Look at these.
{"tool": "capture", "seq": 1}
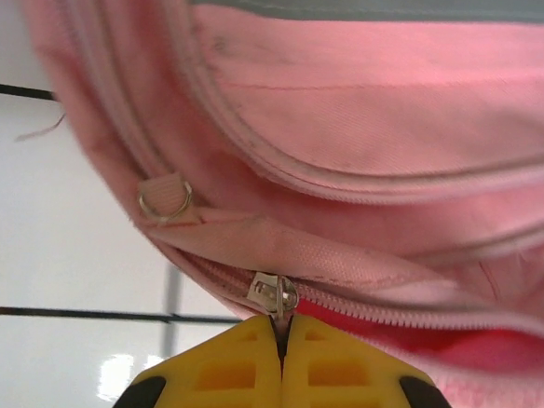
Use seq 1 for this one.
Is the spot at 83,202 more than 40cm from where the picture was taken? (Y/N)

N

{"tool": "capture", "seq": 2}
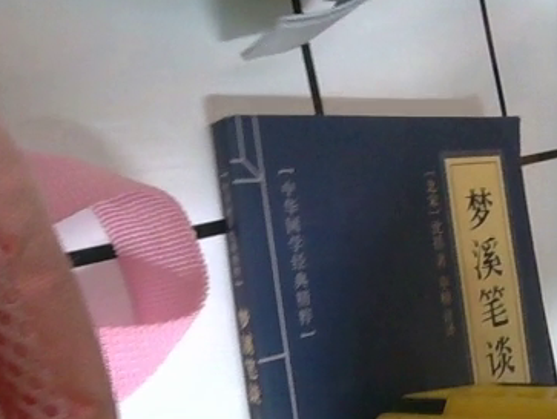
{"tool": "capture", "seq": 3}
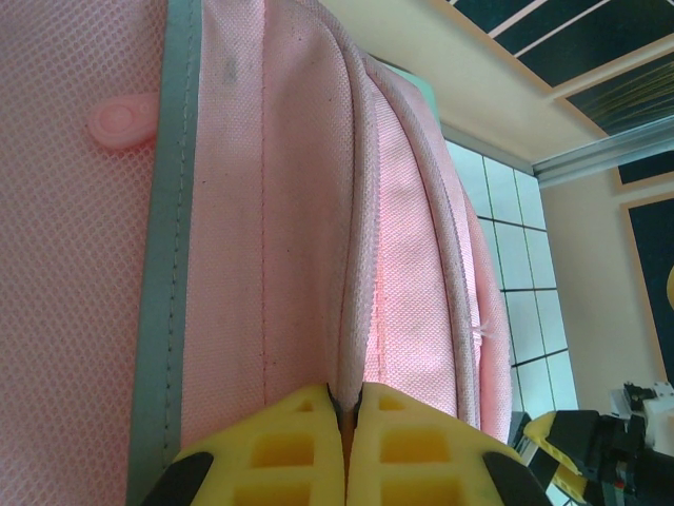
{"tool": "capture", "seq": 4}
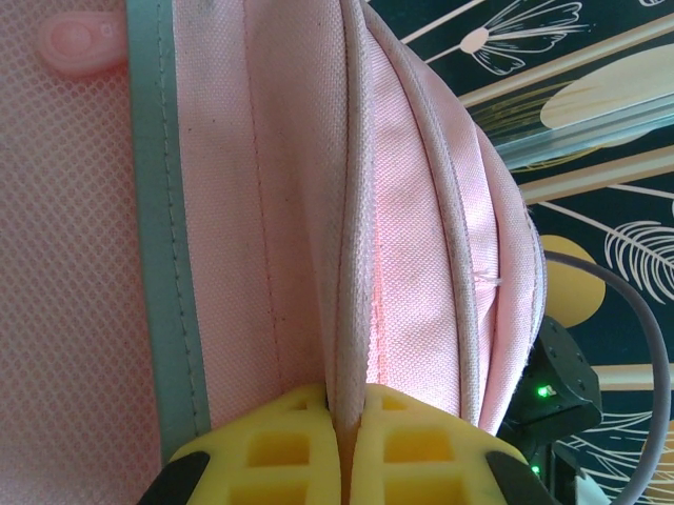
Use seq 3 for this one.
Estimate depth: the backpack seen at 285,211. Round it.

Roughly 11cm.

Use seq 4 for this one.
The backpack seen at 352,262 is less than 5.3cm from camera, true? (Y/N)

N

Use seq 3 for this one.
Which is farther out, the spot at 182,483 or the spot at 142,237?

It's the spot at 142,237.

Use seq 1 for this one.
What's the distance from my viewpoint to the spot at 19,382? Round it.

17cm, roughly.

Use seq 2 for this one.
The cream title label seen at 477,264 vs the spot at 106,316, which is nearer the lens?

The spot at 106,316 is nearer the lens.

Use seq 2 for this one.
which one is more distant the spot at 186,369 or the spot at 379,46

The spot at 379,46, I'd say.

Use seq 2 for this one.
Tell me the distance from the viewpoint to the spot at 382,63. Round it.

Roughly 21cm from the viewpoint.

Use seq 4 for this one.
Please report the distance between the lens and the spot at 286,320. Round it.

About 10cm.

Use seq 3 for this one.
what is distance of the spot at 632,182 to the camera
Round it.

The camera is 70cm from the spot at 632,182.

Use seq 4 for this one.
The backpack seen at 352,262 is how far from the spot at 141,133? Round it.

~6cm

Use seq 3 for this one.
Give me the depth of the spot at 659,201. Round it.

67cm, roughly.

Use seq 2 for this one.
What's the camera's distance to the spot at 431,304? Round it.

Maybe 20cm.

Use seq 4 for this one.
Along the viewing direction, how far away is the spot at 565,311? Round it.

Around 76cm.

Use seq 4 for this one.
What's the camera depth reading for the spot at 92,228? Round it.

The spot at 92,228 sits about 10cm away.

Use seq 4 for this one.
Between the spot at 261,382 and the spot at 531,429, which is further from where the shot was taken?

The spot at 531,429 is the farther one.

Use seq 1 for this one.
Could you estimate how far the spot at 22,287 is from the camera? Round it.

17cm or so.

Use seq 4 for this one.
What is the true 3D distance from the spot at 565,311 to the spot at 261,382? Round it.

Close to 79cm.

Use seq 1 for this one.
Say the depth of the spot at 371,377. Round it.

6cm from the camera.

